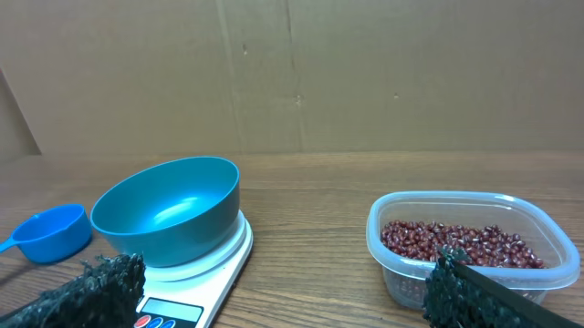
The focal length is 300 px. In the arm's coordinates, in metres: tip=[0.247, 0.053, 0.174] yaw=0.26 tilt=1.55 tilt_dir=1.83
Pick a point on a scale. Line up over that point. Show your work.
Scale: at (187, 288)
Spot straight below the gripper: below the image
Offset right in the image ≈ -0.129 m
Offset up in the image ≈ 0.150 m
Image right, in the arm's axes = (cos(yaw), sin(yaw)) = (cos(0.26), sin(0.26)) = (0.966, 0.257)
Image up, in the arm's axes = (-sin(yaw), cos(yaw)) = (-0.257, 0.966)
Move = offset right · image right + offset up · image up = -0.129 · (0.966, 0.257) + 0.150 · (-0.257, 0.966) = (-0.163, 0.112) m
Target = tip + move = (0.247, 0.053) + (-0.163, 0.112) = (0.084, 0.165) m
Distance to move = √((-0.163)² + 0.112²) = 0.198 m
Lined up before moving (within 0.02 m)? 0.198 ≥ 0.02, so no
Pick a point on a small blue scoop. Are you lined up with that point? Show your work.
Small blue scoop: at (51, 236)
Spot straight below the gripper: below the image
Offset right in the image ≈ -0.337 m
Offset up in the image ≈ 0.235 m
Image right, in the arm's axes = (cos(yaw), sin(yaw)) = (cos(0.26), sin(0.26)) = (0.966, 0.257)
Image up, in the arm's axes = (-sin(yaw), cos(yaw)) = (-0.257, 0.966)
Move = offset right · image right + offset up · image up = -0.337 · (0.966, 0.257) + 0.235 · (-0.257, 0.966) = (-0.386, 0.140) m
Target = tip + move = (0.247, 0.053) + (-0.386, 0.140) = (-0.139, 0.193) m
Distance to move = √((-0.386)² + 0.140²) = 0.411 m
Lined up (within 0.02 m)? 0.411 ≥ 0.02, so no
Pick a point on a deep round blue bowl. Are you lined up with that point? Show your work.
Deep round blue bowl: at (165, 214)
Spot straight below the gripper: below the image
Offset right in the image ≈ -0.190 m
Offset up in the image ≈ 0.262 m
Image right, in the arm's axes = (cos(yaw), sin(yaw)) = (cos(0.26), sin(0.26)) = (0.966, 0.257)
Image up, in the arm's axes = (-sin(yaw), cos(yaw)) = (-0.257, 0.966)
Move = offset right · image right + offset up · image up = -0.190 · (0.966, 0.257) + 0.262 · (-0.257, 0.966) = (-0.251, 0.204) m
Target = tip + move = (0.247, 0.053) + (-0.251, 0.204) = (-0.004, 0.257) m
Distance to move = √((-0.251)² + 0.204²) = 0.323 m
Lined up (within 0.02 m)? 0.323 ≥ 0.02, so no
